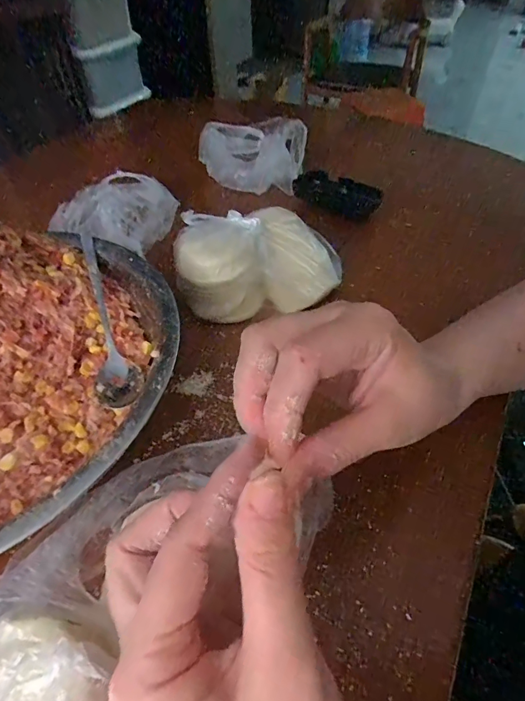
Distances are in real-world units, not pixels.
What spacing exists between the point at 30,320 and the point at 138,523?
19.9 centimetres

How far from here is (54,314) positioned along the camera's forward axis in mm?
309

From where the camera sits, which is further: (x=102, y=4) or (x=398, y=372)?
(x=102, y=4)

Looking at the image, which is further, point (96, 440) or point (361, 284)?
point (361, 284)

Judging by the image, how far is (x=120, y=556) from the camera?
16.7 cm

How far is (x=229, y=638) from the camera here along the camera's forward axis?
0.14 metres

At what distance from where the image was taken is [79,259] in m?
0.34

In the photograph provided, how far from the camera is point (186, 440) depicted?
12.16 inches

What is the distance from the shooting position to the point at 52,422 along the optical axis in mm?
278

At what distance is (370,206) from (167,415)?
384mm

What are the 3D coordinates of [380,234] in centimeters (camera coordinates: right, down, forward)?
(15.7, -15.4, 55.2)

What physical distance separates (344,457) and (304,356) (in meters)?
0.05

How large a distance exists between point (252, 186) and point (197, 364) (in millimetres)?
305

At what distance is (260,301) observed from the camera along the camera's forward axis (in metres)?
0.38

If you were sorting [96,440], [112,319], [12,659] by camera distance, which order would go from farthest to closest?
[112,319] → [96,440] → [12,659]

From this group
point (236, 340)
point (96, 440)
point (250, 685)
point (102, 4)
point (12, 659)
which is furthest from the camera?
point (102, 4)

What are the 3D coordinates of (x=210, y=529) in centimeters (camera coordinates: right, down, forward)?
(-1.9, 6.5, 15.1)

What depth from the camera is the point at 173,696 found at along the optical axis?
0.412 ft

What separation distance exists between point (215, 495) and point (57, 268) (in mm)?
255

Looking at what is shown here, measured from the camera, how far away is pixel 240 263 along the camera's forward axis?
363mm

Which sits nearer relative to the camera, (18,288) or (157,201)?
(18,288)

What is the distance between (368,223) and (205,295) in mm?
288

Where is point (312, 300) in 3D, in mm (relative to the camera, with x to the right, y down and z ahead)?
(46, -47, 386)
